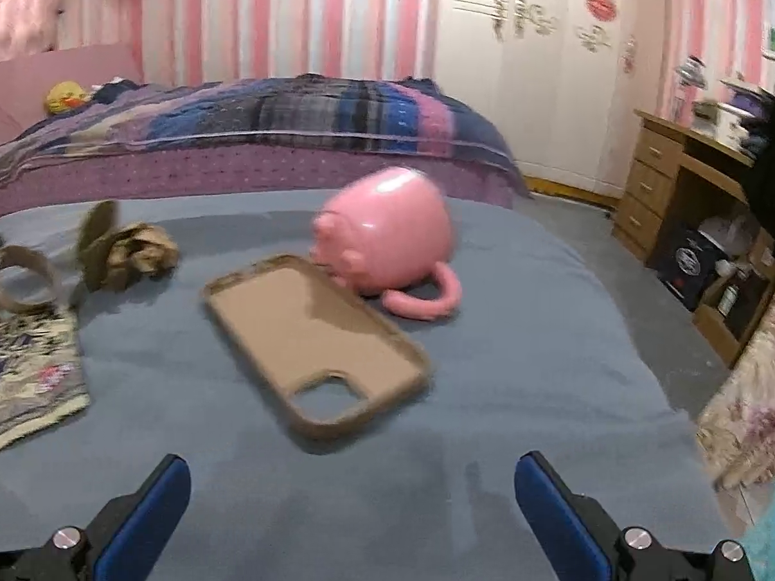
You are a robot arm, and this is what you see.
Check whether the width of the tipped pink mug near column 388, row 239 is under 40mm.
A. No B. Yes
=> A. No
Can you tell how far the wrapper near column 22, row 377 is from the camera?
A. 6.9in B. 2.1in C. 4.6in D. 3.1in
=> A. 6.9in
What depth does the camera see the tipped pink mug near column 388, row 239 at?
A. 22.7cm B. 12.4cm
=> A. 22.7cm
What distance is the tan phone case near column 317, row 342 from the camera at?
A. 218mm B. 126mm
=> A. 218mm
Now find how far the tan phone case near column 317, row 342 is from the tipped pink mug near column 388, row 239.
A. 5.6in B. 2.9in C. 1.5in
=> B. 2.9in
